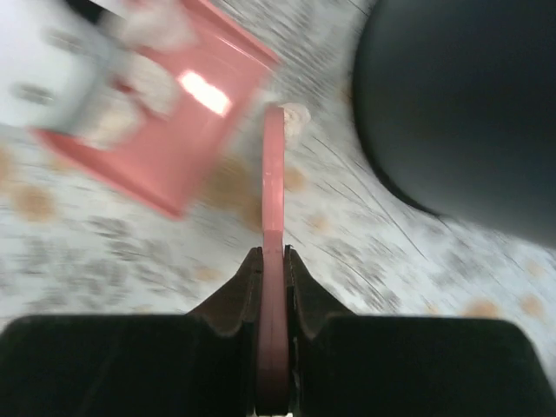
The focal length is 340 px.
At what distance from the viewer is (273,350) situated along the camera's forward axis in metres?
0.093

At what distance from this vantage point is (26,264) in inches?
10.38

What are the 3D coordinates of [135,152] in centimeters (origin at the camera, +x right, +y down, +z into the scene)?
(-10.7, -4.5, 25.5)

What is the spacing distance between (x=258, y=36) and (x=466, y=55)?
0.510ft

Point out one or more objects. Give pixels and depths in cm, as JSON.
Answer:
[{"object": "dustpan", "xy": [166, 148], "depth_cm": 25.8}, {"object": "small pale scrap", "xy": [297, 114], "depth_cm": 26.7}, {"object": "brush", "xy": [274, 182], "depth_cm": 14.7}]

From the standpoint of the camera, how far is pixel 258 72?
25.7 cm

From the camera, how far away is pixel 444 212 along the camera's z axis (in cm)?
26.6

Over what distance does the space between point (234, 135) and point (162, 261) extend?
11.8 cm

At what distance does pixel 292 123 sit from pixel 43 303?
24.6 centimetres

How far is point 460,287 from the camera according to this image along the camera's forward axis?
1.048ft

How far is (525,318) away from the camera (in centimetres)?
33.6

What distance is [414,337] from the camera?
3.3 centimetres

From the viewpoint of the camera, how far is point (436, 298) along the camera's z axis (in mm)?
318

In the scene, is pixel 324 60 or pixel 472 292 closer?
pixel 324 60

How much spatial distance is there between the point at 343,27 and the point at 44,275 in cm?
30.3

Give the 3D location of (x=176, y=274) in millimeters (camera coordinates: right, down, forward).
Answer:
(-84, 52, 281)

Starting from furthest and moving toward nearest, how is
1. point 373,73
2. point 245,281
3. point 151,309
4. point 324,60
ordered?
point 151,309 → point 324,60 → point 373,73 → point 245,281

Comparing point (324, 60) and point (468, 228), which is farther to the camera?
point (468, 228)
